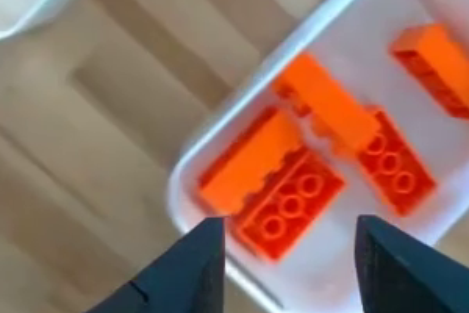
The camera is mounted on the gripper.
If the red-orange studded plastic brick near (288, 205) were pushed toward the right edge of the photo, would it get horizontally farther from the red-orange block near (433, 57)?
Answer: No
Which half of the frame is the better place to drop a tool that must not touch the red-orange block near (433, 57), right or left?
Answer: Left
Sorting by position in the frame with the highest in the image listed first, which of the red-orange studded plastic brick near (288, 205) or the red-orange block near (433, 57) comes first?
Answer: The red-orange block
